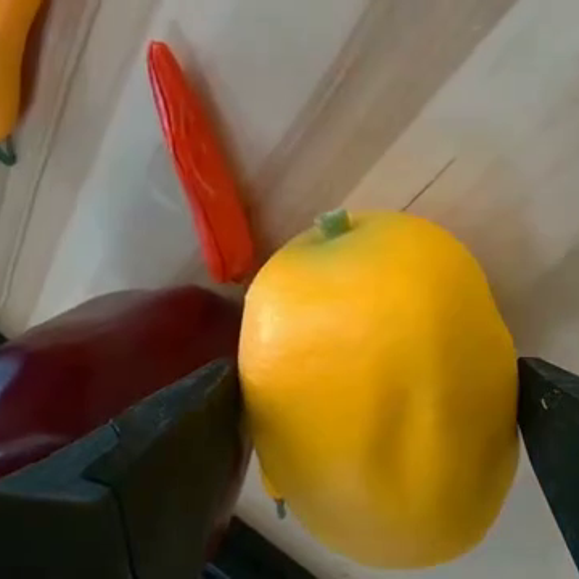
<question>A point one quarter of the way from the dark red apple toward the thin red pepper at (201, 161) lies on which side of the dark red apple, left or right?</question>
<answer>right</answer>
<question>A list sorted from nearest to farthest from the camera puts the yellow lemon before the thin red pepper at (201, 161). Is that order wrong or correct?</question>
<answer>correct</answer>
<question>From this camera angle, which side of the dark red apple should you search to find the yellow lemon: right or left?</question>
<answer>right</answer>
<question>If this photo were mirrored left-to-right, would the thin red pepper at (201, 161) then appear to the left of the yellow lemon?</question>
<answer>no</answer>
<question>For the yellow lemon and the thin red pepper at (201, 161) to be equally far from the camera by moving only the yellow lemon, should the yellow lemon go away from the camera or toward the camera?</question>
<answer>away from the camera</answer>
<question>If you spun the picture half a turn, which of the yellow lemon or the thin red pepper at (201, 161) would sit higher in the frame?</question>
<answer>the yellow lemon</answer>
